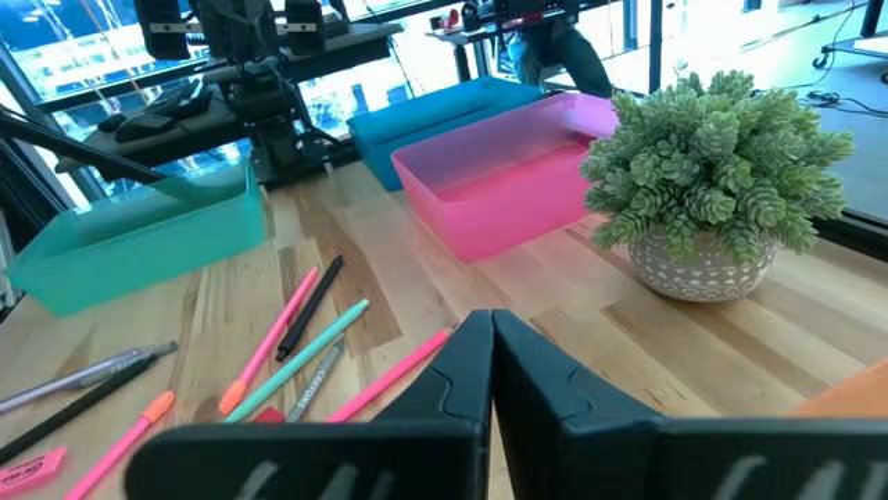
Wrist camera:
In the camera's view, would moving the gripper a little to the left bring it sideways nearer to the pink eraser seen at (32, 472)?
yes
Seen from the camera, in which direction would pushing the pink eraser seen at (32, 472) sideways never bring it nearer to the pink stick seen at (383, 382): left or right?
left
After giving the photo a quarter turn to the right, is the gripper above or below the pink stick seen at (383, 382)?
below
